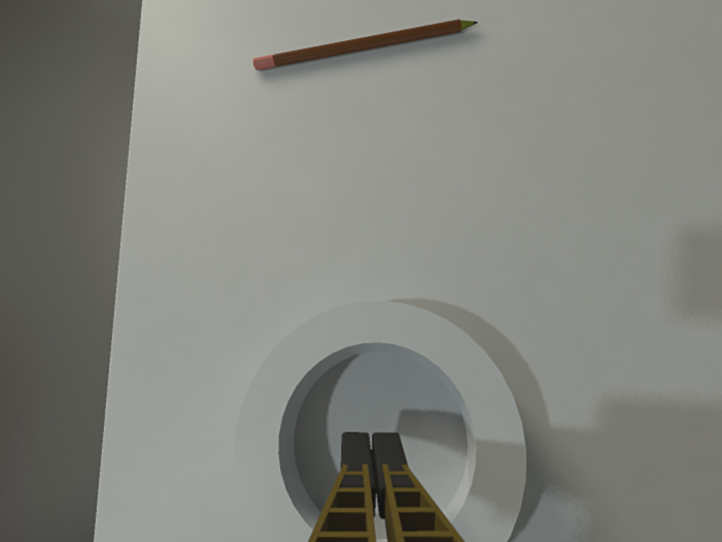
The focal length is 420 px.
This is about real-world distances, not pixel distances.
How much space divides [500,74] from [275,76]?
135 mm

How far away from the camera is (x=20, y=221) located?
134.4 centimetres

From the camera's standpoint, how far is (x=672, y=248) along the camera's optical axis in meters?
0.20

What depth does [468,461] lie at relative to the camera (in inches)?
6.75

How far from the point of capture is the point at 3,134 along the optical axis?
148.1 cm

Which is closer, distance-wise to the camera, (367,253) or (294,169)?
(367,253)

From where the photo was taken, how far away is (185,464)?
0.612 feet

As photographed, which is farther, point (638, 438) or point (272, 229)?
point (272, 229)

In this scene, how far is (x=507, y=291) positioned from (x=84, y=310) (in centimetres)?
134.3

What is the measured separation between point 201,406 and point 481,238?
0.16 metres

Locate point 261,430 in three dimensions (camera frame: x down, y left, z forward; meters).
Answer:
(0.063, 0.040, 0.165)

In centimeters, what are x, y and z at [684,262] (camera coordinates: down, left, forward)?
(-0.4, -15.1, 19.4)

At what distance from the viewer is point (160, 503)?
0.597ft

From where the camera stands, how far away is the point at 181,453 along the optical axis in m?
0.19

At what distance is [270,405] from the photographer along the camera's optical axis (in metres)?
0.17

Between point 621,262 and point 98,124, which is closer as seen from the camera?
point 621,262

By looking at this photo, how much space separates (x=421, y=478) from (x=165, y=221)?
186mm
